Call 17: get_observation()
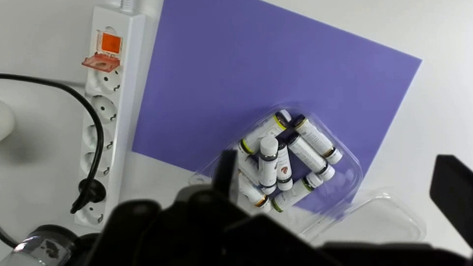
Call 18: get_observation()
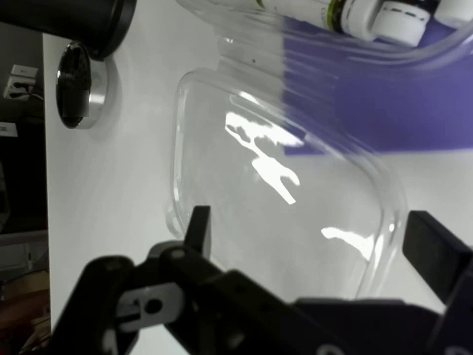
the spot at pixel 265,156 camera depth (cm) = 25
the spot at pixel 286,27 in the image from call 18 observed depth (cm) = 23
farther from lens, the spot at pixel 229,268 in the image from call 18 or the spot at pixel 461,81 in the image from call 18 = spot at pixel 229,268 in the image from call 18
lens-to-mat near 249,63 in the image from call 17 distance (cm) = 47
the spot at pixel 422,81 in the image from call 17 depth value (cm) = 44
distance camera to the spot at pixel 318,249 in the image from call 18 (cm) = 22
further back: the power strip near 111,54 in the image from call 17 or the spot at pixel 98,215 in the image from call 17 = spot at pixel 98,215 in the image from call 17
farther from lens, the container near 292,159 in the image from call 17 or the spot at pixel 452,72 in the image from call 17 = container near 292,159 in the image from call 17
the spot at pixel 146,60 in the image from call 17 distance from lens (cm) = 49
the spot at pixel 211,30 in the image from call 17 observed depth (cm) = 46
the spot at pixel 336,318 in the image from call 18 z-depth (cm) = 9
